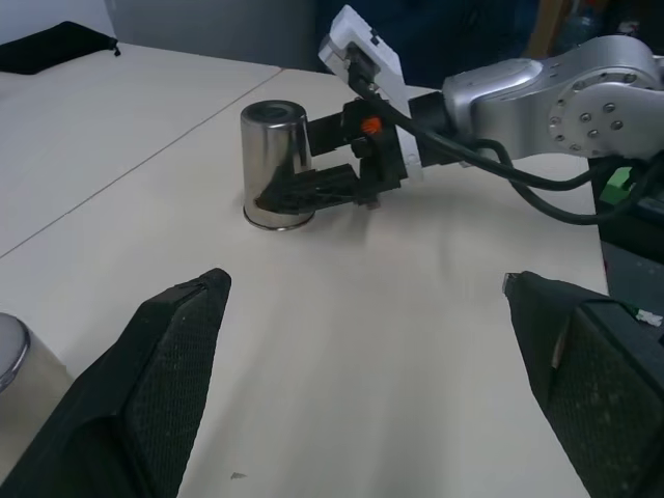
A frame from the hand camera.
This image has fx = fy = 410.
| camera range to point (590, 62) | 8.9 inches. |
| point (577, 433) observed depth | 2.9 inches. |
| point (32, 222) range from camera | 12.2 inches. |
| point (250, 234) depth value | 12.1 inches. |
